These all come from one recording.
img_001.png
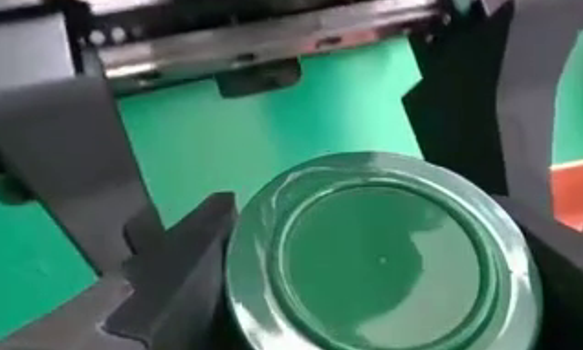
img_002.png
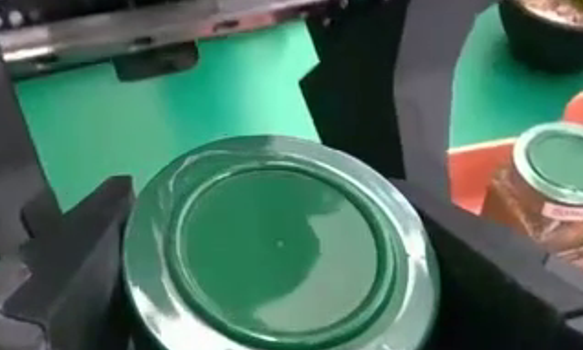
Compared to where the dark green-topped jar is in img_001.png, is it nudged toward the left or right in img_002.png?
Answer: left
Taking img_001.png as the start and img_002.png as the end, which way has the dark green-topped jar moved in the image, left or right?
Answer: left
